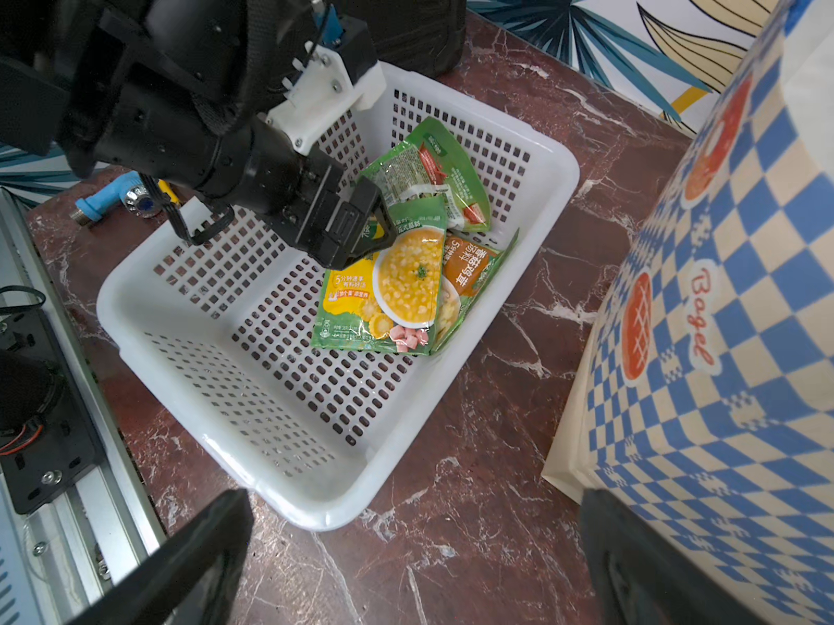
From the gripper's perspective, how far above or below its aim is the bag at <760, 351>? (Unit: mm) No need to be exact.
32 mm up.
sideways move needed to align with the bag at <760, 351>? (Unit: mm) No need to be exact.
100 mm right.
fingertips to the bag at <760, 351>, forward component along the tool axis only? (Unit: mm) No need to be exact.
Roughly 24 mm.
